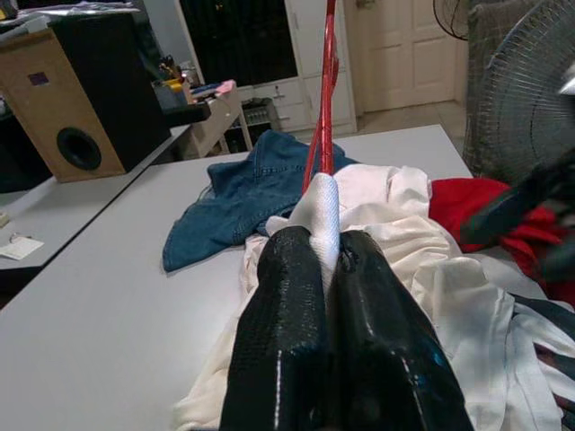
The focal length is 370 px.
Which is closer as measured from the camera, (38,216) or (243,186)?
(243,186)

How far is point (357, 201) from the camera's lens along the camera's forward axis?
0.42 m

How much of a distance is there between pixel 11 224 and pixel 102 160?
0.790ft

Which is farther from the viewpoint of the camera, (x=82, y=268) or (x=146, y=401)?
(x=82, y=268)

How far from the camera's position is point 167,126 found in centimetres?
108.0

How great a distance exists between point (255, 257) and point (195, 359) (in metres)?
0.14

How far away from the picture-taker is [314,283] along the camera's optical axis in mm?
68

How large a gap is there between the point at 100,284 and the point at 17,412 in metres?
0.19

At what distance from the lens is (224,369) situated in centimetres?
29.6

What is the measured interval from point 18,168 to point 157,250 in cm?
61.1

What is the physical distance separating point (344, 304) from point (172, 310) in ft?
1.45

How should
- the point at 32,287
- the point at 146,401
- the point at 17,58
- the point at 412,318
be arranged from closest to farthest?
the point at 412,318 < the point at 146,401 < the point at 32,287 < the point at 17,58

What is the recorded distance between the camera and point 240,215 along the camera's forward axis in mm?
579

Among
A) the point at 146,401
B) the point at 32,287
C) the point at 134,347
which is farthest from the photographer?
the point at 32,287

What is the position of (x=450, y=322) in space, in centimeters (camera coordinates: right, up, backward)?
(13.8, -9.2, -30.9)

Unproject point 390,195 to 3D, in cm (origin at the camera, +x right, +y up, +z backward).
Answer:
(12.1, 2.5, -43.4)

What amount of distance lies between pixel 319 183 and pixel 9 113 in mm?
1115

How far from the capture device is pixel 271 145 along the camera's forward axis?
646 millimetres

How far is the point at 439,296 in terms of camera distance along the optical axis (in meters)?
0.32

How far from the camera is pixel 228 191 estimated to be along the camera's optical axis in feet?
2.17

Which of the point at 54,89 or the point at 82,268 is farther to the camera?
the point at 54,89

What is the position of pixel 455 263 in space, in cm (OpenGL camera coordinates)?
(15.5, -4.4, -33.6)

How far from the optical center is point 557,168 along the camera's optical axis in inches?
9.26
